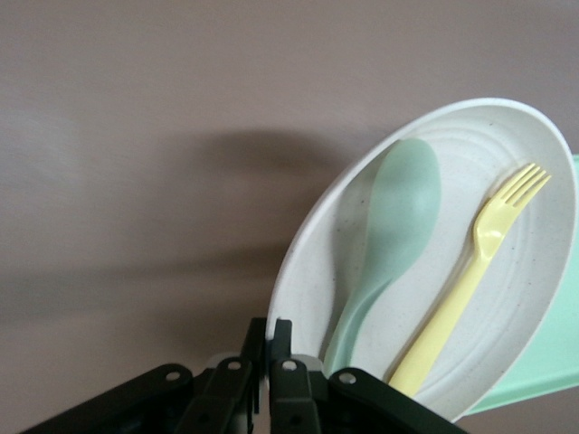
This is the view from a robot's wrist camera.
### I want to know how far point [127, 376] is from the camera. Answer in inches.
10.5in

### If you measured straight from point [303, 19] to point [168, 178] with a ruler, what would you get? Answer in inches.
5.9in

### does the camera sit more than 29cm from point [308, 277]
no

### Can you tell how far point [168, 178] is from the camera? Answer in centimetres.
24.8cm

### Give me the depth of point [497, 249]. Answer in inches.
7.8in

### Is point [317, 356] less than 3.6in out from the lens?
no

